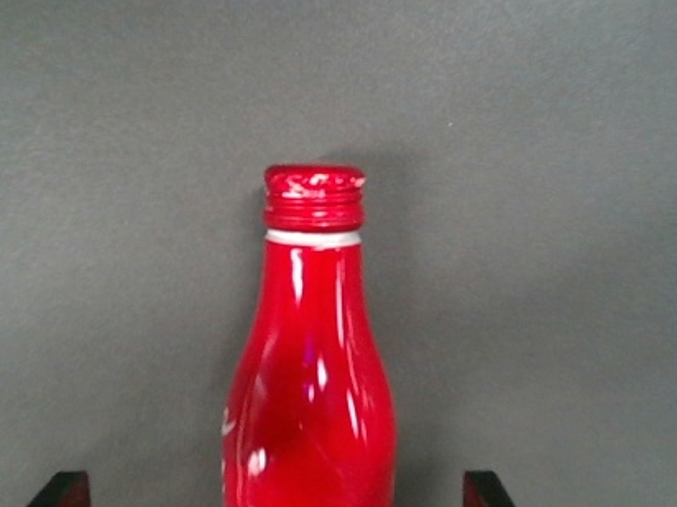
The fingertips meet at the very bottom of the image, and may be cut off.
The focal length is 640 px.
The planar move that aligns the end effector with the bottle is 0.9 cm to the right and 1.1 cm up.
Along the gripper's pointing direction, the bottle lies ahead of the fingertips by 1.3 cm.
